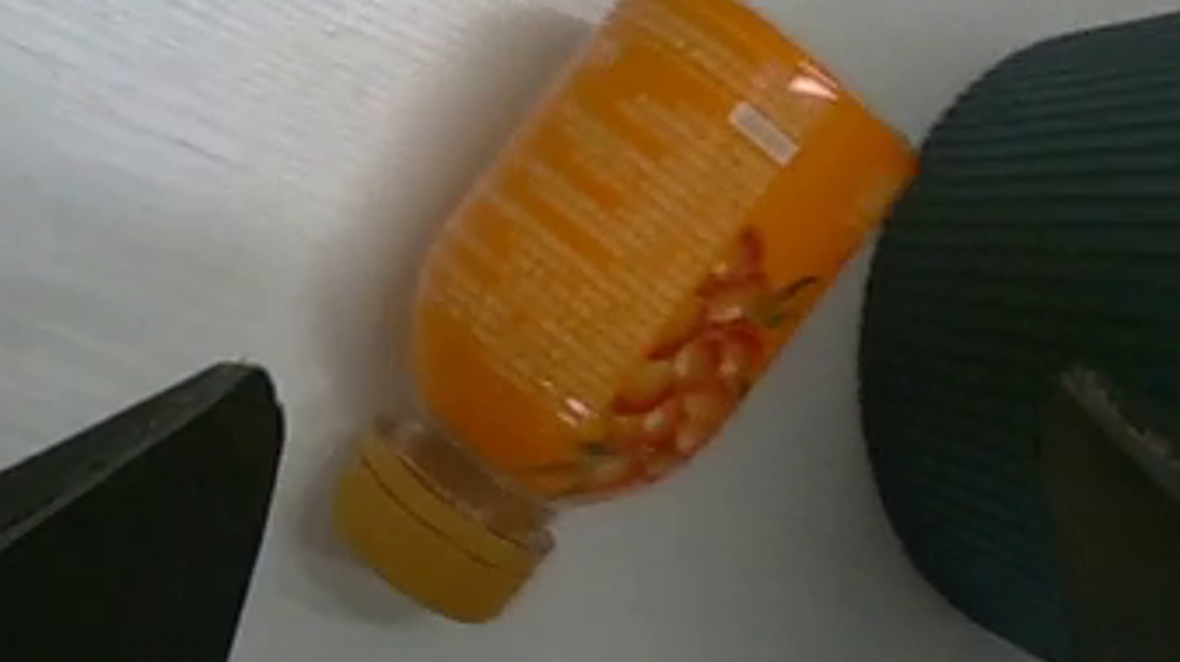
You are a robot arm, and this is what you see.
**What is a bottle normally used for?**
It is normally used for holding and pouring liquid.

**How long would the orange bottle seen at (628, 267) be if I held it up to a ruler?**
Around 11.8cm.

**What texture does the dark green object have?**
It has a ribbed surface with parallel ridges.

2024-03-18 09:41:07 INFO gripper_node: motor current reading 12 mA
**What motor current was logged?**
12 mA

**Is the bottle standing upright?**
No, it's lying on its side.

**Do you know how wide the orange bottle seen at (628, 267) is?**
Around 5.9cm.

